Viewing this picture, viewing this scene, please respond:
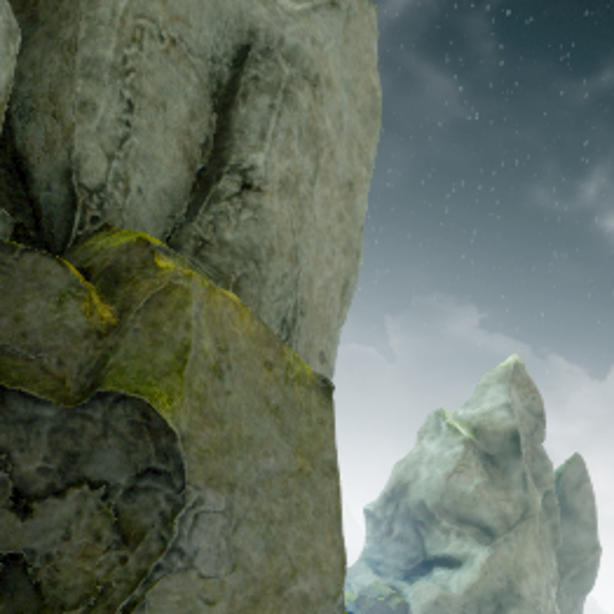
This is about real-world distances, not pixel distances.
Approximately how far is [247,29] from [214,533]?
965 centimetres

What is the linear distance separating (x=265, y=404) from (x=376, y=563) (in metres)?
52.0

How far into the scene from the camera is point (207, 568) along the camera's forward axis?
7.46 m

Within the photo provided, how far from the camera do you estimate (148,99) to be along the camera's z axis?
1218 centimetres

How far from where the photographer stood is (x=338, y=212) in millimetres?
16262

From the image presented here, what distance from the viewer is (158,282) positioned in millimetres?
9015

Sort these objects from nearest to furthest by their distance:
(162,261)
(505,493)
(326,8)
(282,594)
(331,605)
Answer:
(282,594)
(331,605)
(162,261)
(326,8)
(505,493)

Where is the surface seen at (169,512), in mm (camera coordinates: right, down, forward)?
(-1413, 2107, 7397)

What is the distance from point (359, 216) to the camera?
17153mm

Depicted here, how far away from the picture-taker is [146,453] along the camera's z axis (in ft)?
24.9

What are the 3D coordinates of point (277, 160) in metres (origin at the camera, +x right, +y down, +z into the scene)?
(-0.53, -2.35, 13.75)

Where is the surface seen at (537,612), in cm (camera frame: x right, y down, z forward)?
(1658, 2181, 5095)

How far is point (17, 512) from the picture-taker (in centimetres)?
727

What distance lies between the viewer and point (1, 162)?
11.2 m

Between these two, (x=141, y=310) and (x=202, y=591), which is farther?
(x=141, y=310)

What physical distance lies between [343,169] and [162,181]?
5085 mm

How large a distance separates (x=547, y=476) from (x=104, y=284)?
57992 mm

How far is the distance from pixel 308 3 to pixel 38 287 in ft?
31.5

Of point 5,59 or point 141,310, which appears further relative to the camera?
point 141,310

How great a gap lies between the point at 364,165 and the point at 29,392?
11334mm

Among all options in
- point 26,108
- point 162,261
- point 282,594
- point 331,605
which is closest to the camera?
point 282,594

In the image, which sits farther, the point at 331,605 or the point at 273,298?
the point at 273,298

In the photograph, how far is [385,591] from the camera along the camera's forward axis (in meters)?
49.9
